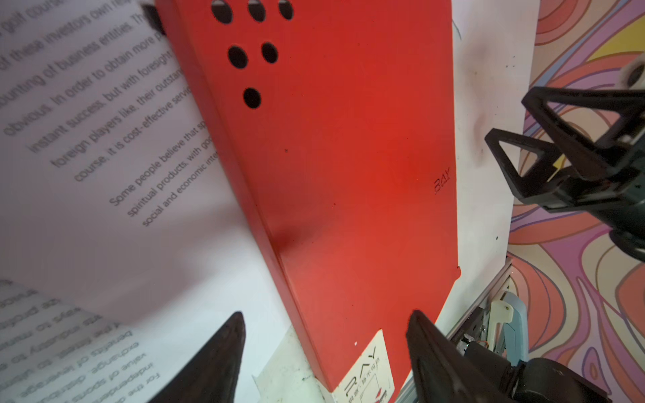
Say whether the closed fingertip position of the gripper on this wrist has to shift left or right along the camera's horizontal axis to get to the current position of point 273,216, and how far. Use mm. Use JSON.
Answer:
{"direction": "left", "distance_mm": 23}

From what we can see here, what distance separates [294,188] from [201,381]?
0.075 meters

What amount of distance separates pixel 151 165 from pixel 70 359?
0.248ft

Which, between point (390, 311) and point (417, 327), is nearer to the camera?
point (417, 327)

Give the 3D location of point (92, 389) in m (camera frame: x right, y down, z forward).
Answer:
(-0.094, 0.073, 0.092)

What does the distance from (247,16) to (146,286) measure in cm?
11.4

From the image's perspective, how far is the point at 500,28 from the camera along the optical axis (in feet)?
0.988

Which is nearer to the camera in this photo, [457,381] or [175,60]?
[457,381]

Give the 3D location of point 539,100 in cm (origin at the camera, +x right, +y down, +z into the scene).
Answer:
(18.4, -7.8, 19.3)

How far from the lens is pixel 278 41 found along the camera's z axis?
0.098m

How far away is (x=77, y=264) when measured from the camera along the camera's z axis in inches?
3.30

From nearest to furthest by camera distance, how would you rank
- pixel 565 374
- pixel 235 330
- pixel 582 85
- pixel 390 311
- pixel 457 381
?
1. pixel 457 381
2. pixel 235 330
3. pixel 390 311
4. pixel 565 374
5. pixel 582 85

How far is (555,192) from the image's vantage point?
0.727 feet

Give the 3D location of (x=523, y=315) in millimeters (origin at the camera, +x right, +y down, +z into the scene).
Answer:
(376, 205, 424)

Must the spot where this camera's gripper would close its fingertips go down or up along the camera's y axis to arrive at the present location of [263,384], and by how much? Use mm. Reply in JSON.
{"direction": "down", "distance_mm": 60}

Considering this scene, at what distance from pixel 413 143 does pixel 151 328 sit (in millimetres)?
195

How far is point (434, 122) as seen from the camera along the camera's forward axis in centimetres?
20.4

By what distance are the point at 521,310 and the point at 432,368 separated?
50.1cm

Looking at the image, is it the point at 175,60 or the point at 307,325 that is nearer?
the point at 175,60

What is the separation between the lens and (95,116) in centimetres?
8.1

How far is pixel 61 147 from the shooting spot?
0.078 m

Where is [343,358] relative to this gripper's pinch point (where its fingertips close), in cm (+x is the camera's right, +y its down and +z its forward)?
(1.5, 5.3, 6.3)

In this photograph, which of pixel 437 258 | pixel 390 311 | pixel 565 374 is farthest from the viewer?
pixel 565 374

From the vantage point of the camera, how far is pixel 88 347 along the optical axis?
8.9 cm

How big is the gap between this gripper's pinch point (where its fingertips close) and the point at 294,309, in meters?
0.040

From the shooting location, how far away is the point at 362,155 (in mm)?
142

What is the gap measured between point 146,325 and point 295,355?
96 millimetres
